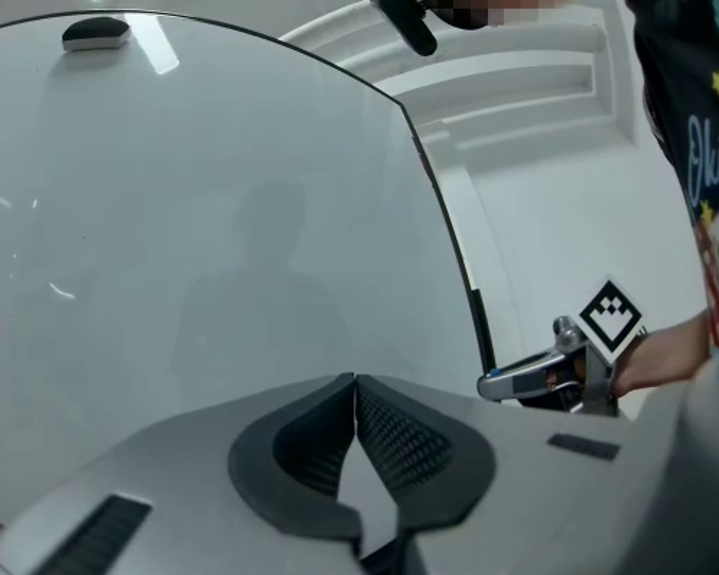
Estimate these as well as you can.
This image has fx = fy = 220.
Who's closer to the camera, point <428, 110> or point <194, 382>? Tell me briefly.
Point <194, 382>.
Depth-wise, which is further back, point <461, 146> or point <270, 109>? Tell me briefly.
point <461, 146>
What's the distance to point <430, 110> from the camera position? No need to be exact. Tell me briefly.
Roughly 33 inches.
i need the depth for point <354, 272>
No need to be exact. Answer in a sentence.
The camera is 10 inches from point <354, 272>.
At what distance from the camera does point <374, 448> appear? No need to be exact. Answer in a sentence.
Its depth is about 4 inches.
